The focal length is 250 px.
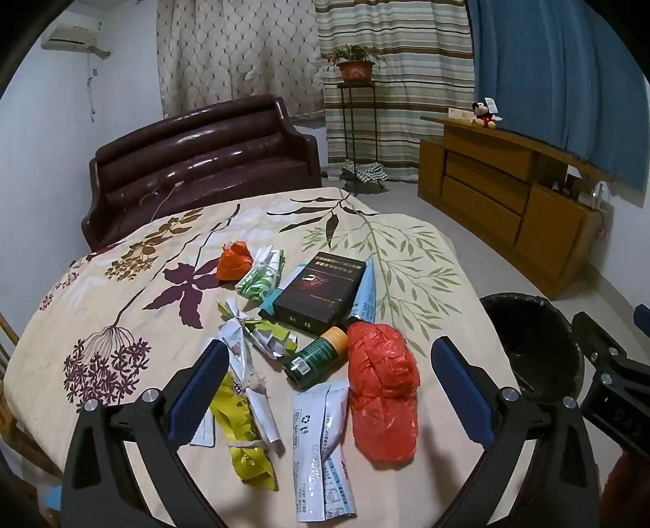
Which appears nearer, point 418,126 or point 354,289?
point 354,289

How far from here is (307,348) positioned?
0.173m

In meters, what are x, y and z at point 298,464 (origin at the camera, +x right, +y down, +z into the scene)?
(-0.016, 0.105, 0.106)

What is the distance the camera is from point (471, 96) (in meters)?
1.406

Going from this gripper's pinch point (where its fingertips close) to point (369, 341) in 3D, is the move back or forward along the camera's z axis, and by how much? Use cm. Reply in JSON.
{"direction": "forward", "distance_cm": 2.2}

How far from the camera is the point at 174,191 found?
5.076 feet

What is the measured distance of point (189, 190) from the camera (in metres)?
1.554

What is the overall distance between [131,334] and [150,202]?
178.0 centimetres

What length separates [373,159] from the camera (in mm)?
2015

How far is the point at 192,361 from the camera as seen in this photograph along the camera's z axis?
188 millimetres

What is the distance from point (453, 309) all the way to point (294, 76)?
251.2 cm

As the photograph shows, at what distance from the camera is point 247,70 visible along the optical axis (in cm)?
164.6

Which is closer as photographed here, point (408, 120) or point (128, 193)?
point (128, 193)

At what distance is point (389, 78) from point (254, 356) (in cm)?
232.2

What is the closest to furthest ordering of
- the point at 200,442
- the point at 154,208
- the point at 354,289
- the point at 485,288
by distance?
the point at 200,442 < the point at 354,289 < the point at 485,288 < the point at 154,208

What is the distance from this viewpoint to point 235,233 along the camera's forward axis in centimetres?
36.6

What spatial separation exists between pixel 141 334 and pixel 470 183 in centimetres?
163.0

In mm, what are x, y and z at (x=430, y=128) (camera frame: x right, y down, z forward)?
(866, -1240, 1744)

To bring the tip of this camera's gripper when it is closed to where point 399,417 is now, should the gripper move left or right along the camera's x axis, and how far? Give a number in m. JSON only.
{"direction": "right", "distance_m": 0.040}

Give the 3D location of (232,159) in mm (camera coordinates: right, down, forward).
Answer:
(-800, -947, 1822)

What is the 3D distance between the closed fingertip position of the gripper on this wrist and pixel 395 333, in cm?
5.1

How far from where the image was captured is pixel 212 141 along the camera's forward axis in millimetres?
1760

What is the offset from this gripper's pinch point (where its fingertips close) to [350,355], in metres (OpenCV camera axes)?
(0.015, 0.021, 0.030)

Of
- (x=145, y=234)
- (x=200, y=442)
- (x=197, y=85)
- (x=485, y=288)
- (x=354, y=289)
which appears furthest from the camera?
(x=197, y=85)

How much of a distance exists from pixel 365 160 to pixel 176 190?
63.05 inches

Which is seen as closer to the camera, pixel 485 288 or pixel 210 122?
pixel 485 288

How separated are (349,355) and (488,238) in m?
1.477
